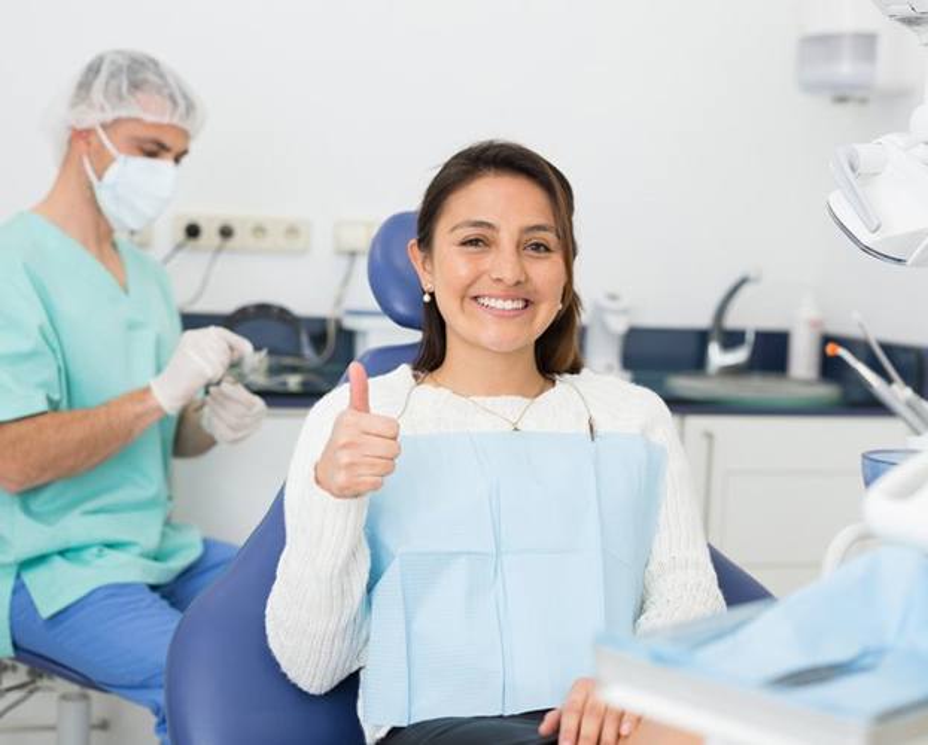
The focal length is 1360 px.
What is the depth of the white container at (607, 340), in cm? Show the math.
Opposite edges: (610, 291), (610, 374)
Real span ≈ 18.4 cm
Span in pixels = 374 - 291 = 83 px
Distance = focal length × real span / span in pixels = 1360 × 18.4 / 83 = 301.5 cm
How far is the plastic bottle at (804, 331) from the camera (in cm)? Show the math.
Opposite edges: (807, 293), (803, 380)
Real span ≈ 20.4 cm
Span in pixels = √((807 - 803)² + (380 - 293)²) = 87 px
Distance = focal length × real span / span in pixels = 1360 × 20.4 / 87 = 318.9 cm
